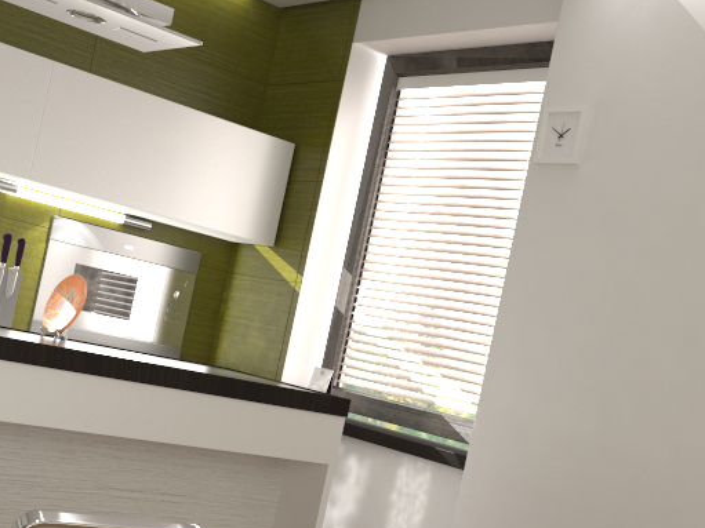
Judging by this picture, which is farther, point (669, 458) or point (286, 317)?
point (286, 317)

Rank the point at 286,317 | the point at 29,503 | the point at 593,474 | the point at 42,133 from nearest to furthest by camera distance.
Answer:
the point at 29,503 → the point at 593,474 → the point at 42,133 → the point at 286,317

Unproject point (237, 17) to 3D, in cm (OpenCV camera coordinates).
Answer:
(-48, -103, 532)

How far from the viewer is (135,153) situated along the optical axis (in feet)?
15.4

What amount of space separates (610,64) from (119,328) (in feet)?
7.73

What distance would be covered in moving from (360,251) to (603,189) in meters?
1.51

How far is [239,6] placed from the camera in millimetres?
5316

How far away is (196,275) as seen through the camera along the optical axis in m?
5.27

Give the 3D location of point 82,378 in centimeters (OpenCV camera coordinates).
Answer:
(-66, 28, 302)

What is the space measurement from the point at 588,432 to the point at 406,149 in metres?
1.78

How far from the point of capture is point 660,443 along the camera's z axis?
10.7 ft

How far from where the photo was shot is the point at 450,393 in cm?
440

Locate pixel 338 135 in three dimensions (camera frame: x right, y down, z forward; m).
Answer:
(-0.05, -0.51, 4.98)

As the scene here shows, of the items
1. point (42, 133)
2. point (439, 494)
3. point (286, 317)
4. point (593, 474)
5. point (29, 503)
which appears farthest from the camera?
point (286, 317)

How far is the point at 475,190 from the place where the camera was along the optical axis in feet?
43.4

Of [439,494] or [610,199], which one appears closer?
[610,199]

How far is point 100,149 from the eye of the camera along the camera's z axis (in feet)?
15.2

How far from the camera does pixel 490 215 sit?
4.43m

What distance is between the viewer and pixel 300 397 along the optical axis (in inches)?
134

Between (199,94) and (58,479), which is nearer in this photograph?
(58,479)

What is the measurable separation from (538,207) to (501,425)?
69 cm

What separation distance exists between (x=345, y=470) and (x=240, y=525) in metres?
0.94

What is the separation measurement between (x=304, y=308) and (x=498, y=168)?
3.34 feet
